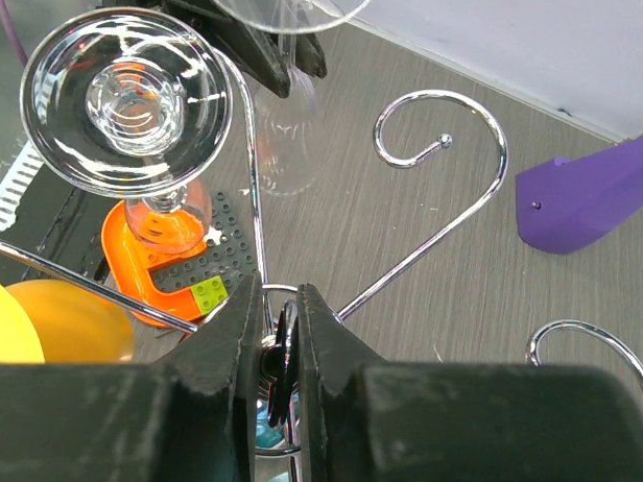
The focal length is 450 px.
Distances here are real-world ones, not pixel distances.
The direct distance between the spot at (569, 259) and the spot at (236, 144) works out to 480 millimeters.
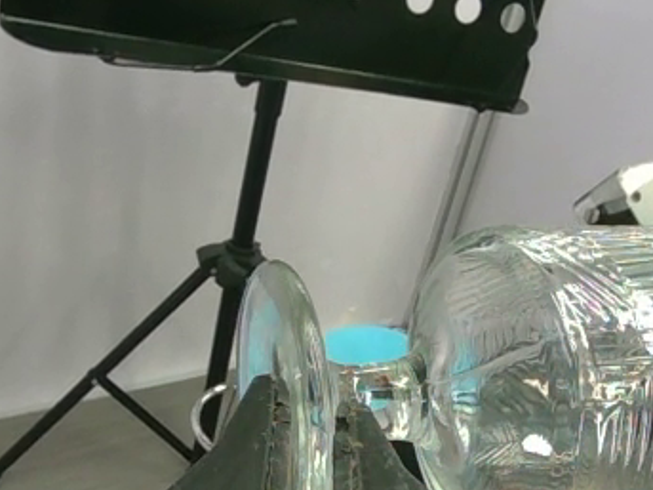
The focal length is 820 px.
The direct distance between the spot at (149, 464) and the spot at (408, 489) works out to 789 millimeters.
